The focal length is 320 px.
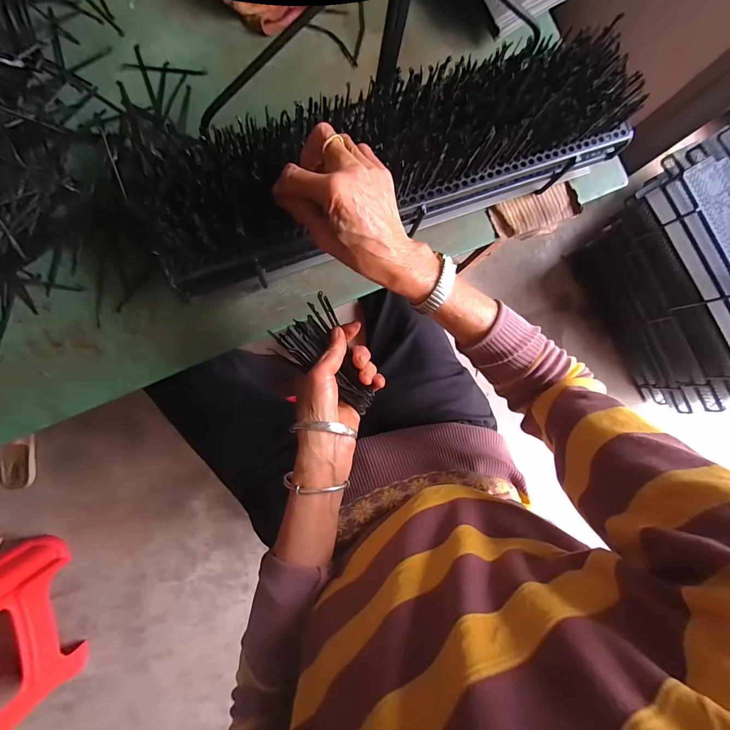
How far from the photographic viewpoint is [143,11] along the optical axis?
444 mm

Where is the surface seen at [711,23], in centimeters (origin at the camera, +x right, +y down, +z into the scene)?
(101.4, -99.9, 94.8)

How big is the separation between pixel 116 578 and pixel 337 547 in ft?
3.335

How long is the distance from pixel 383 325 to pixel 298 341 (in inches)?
9.74

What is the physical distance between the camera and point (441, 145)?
13.84 inches

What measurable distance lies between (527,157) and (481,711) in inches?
20.26

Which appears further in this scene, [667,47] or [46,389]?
[667,47]

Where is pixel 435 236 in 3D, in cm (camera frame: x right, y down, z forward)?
(10.6, -19.2, 48.6)

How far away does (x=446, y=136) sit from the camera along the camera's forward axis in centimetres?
35.1

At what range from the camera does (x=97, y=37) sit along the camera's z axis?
43.4cm

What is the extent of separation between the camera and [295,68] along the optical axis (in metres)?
0.465

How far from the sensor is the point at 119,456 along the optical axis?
2.909 ft

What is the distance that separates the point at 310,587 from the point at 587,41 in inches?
26.30

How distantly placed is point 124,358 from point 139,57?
41.0 cm

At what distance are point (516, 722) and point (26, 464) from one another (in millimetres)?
1249

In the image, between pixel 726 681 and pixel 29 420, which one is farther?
pixel 29 420

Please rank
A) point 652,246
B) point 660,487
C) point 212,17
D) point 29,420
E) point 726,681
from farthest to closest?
point 652,246 → point 212,17 → point 29,420 → point 660,487 → point 726,681

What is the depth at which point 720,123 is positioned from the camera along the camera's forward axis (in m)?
1.221

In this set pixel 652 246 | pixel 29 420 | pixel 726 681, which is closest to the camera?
pixel 726 681

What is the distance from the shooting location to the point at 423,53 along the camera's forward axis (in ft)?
1.613

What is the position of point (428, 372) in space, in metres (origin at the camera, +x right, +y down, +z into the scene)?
(0.097, 0.012, 0.497)

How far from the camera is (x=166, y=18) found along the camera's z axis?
446 mm
